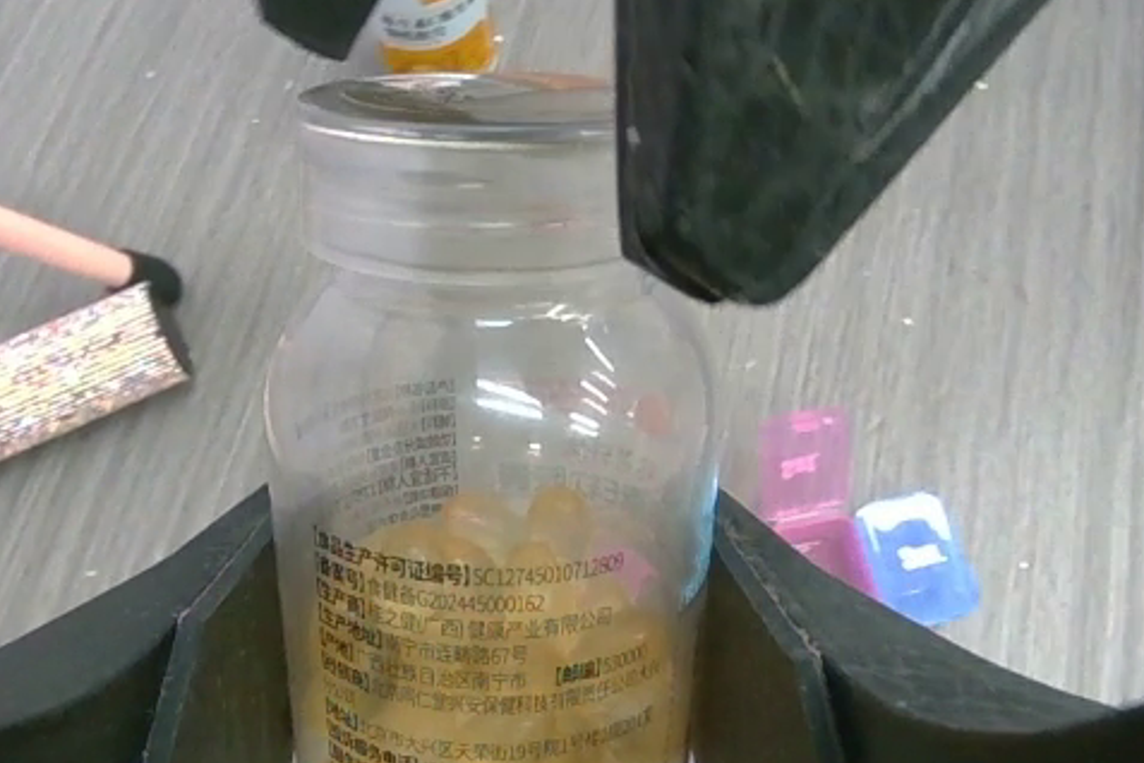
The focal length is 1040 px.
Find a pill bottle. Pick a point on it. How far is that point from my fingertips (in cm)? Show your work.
Where the fingertips would meet: at (485, 502), depth ~ 14.9 cm
Pill bottle: at (490, 394), depth ~ 9.5 cm
Ahead = object depth - fingertip depth = 9.5 - 14.9 = -5.4 cm
Right of the fingertips ~ 0.2 cm
Down from the fingertips ~ -1.6 cm
Total distance = sqrt(ahead**2 + right**2 + down**2) = sqrt((-5.4)**2 + 0.2**2 + (-1.6)**2) = 5.6 cm
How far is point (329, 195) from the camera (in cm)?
9.5
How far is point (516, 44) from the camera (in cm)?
43.9
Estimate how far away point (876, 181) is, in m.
0.066
